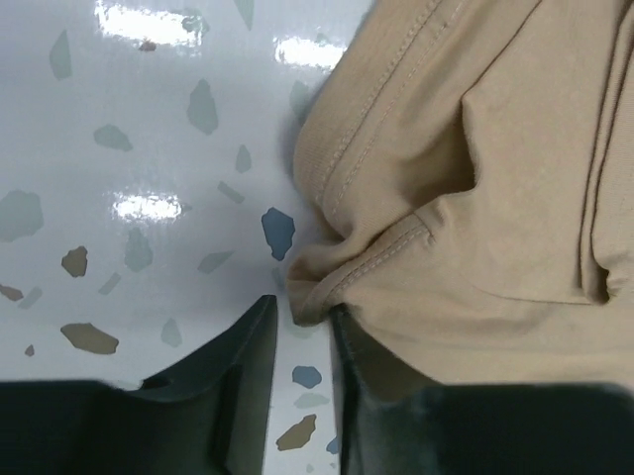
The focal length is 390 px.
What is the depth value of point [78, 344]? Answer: 15 cm
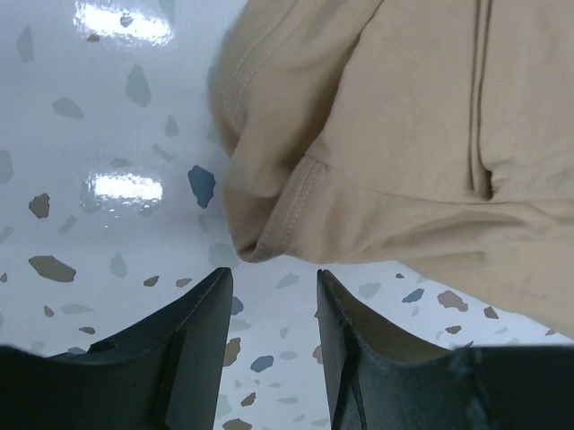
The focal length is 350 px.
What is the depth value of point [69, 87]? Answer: 15 cm
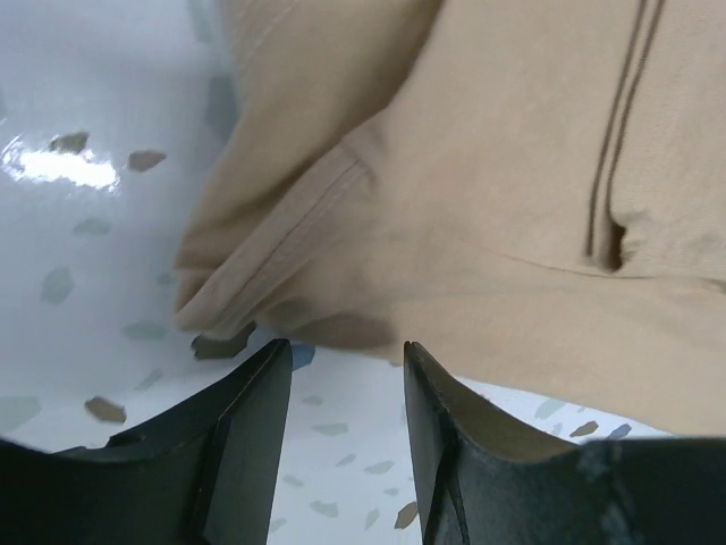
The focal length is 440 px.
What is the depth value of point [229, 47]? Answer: 11 cm
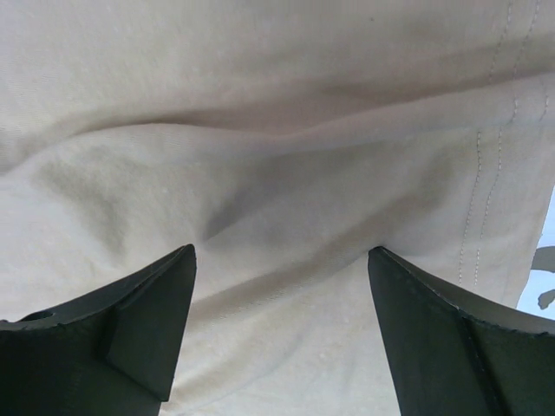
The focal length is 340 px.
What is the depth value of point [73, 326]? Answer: 6 cm
